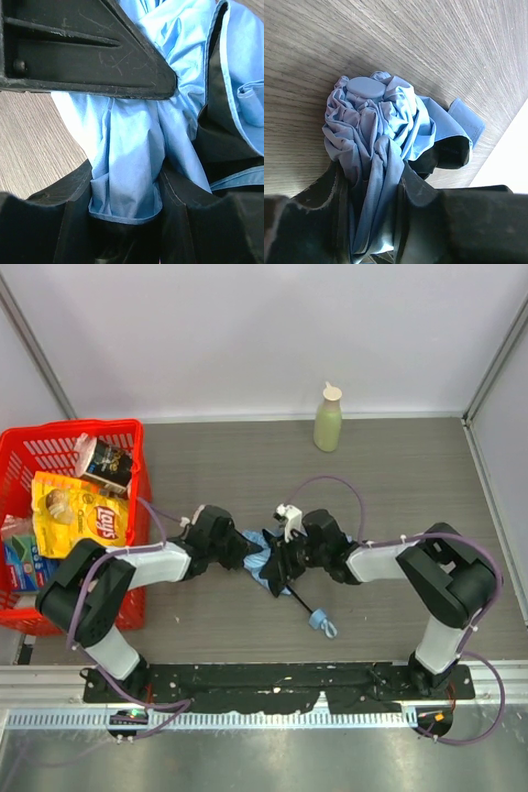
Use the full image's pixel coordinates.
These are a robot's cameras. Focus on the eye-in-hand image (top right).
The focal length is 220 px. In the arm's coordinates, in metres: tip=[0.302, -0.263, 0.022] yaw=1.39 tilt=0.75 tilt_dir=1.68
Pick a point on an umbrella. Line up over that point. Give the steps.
Umbrella: at (376, 121)
Spot straight below the gripper: (353, 144)
Error right in the picture ≈ -0.011 m (measured in the arm's xy plane; from this camera angle, the point appears right of the landing spot)
Error up in the picture ≈ 0.047 m
Picture right, in the arm's axes = (cos(yaw), sin(yaw)) = (cos(1.39), sin(1.39)) = (0.180, 0.984)
Picture up, in the arm's axes = (-sin(yaw), cos(yaw)) = (-0.984, 0.180)
Move = error right * picture right + error up * picture up = -0.011 * (0.180, 0.984) + 0.047 * (-0.984, 0.180) = (-0.048, -0.002) m
New position = tip + move = (0.302, -0.263) + (-0.048, -0.002) = (0.254, -0.265) m
Length of the move = sqrt((-0.048)^2 + (-0.002)^2) = 0.048 m
Lined up before the move (within 0.02 m)? 0.048 >= 0.02, so no
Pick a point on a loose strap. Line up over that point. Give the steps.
Loose strap: at (468, 120)
Spot straight below the gripper: (353, 144)
Error right in the picture ≈ 0.132 m
Error up in the picture ≈ -0.025 m (measured in the arm's xy plane; from this camera angle, the point appears above the landing spot)
Picture right, in the arm's axes = (cos(yaw), sin(yaw)) = (cos(1.39), sin(1.39)) = (0.180, 0.984)
Picture up, in the arm's axes = (-sin(yaw), cos(yaw)) = (-0.984, 0.180)
Move = error right * picture right + error up * picture up = 0.132 * (0.180, 0.984) + (-0.025) * (-0.984, 0.180) = (0.048, 0.125) m
New position = tip + move = (0.302, -0.263) + (0.048, 0.125) = (0.350, -0.138) m
Length of the move = sqrt(0.048^2 + 0.125^2) = 0.134 m
Lined up before the move (within 0.02 m)? 0.134 >= 0.02, so no
